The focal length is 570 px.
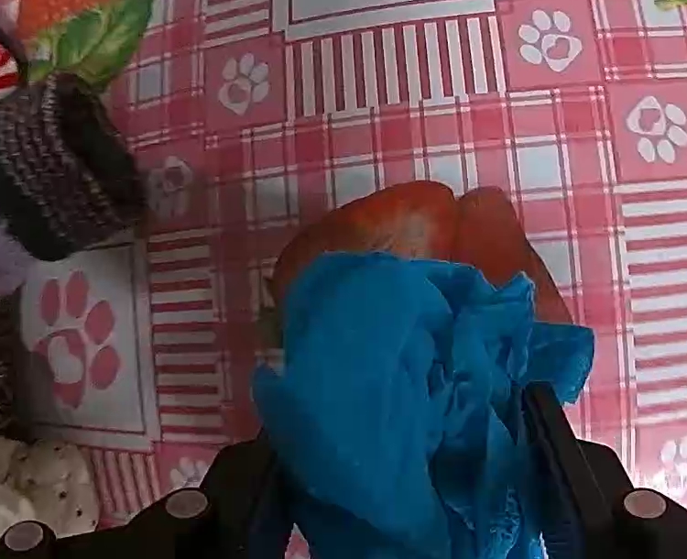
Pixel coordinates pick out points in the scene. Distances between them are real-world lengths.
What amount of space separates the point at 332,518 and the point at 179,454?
9.9 cm

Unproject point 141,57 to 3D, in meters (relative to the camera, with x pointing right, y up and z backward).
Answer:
(-0.069, 0.072, -0.170)

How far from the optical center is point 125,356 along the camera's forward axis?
17.4 centimetres

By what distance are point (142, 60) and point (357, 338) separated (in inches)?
5.26

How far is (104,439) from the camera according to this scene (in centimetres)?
17.9

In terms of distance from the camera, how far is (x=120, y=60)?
172 millimetres

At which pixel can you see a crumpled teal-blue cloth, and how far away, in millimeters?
(419,451), 88 millimeters

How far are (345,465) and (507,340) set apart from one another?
4.1 cm

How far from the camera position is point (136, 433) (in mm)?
175

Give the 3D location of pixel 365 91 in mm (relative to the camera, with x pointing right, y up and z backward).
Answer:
(5, 52, -150)

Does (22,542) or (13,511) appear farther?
(13,511)

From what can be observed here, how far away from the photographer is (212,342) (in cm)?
16.5

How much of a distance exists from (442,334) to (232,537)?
4.9cm

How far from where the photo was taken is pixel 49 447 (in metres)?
0.171

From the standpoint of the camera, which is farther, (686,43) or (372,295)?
(686,43)

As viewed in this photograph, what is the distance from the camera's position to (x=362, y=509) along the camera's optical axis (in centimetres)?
8.3

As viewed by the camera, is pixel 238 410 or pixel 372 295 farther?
pixel 238 410

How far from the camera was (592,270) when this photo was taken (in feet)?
0.447
